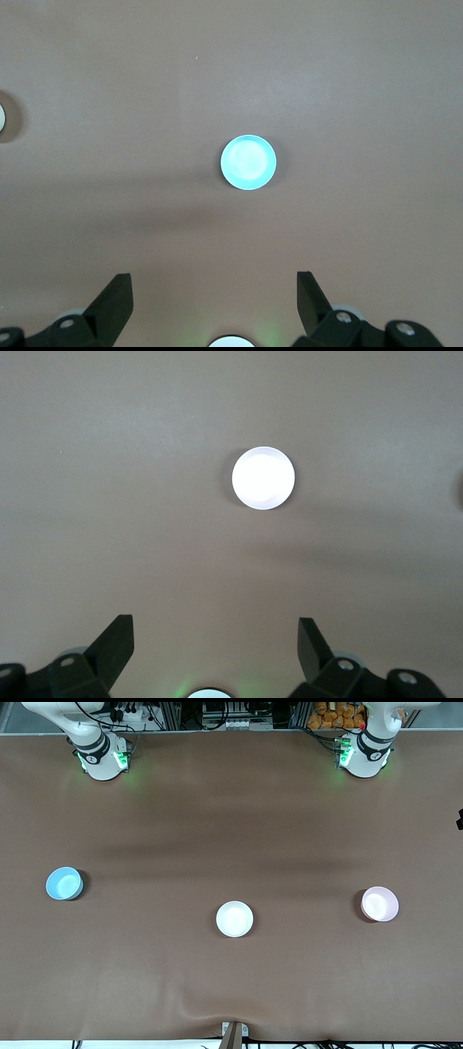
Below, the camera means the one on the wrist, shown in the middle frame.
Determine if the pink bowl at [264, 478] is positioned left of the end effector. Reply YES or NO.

NO

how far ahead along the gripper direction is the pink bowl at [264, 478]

414 millimetres

